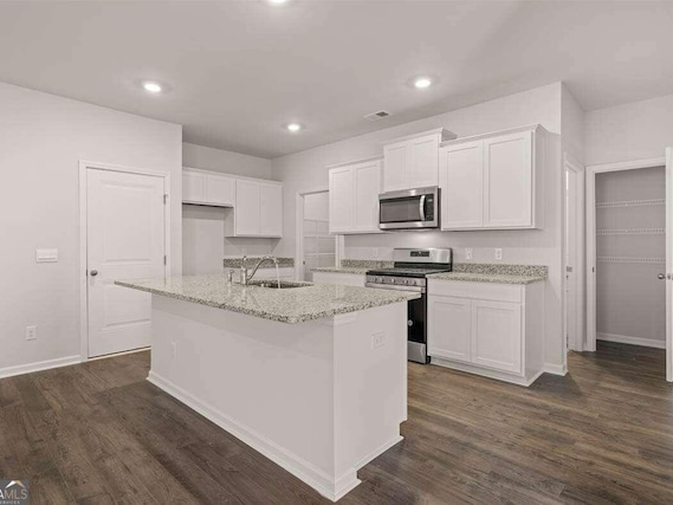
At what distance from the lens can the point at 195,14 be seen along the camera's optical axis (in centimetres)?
253

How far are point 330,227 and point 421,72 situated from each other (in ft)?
7.71

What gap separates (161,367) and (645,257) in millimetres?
5259

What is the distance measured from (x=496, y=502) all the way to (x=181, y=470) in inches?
62.0

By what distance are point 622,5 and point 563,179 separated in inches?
58.9

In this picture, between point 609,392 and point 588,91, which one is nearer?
point 609,392

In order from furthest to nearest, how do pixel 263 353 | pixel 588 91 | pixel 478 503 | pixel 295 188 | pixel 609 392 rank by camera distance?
pixel 295 188 → pixel 588 91 → pixel 609 392 → pixel 263 353 → pixel 478 503

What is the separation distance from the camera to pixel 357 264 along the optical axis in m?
5.30

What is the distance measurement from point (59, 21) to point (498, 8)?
2841mm

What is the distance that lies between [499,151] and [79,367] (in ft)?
14.7

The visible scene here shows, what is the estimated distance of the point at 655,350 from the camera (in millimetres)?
4363

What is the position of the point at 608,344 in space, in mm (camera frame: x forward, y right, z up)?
(4625, 3161, -1073)

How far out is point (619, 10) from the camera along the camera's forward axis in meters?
2.52

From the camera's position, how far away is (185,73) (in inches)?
133

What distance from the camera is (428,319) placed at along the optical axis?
388cm

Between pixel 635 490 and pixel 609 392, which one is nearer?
pixel 635 490

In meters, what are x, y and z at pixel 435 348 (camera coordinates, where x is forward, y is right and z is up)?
(3.84, 0.96, -0.93)

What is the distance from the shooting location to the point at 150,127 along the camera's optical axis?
4489mm

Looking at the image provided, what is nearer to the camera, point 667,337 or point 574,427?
point 574,427

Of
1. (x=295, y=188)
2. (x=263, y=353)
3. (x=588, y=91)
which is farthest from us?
(x=295, y=188)

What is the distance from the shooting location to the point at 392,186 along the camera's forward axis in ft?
14.5

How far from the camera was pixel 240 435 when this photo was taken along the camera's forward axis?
7.91ft

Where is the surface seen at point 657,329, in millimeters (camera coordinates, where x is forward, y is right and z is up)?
(4489, 3610, -867)
